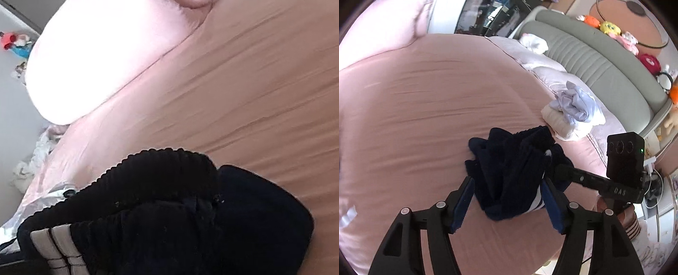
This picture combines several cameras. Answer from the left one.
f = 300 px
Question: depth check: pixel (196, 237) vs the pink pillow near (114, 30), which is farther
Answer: The pink pillow near (114, 30)

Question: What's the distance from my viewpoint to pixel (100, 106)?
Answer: ~111.1 centimeters

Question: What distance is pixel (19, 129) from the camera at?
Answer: ~233.6 centimeters

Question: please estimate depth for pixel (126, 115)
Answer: ~72.1 centimeters

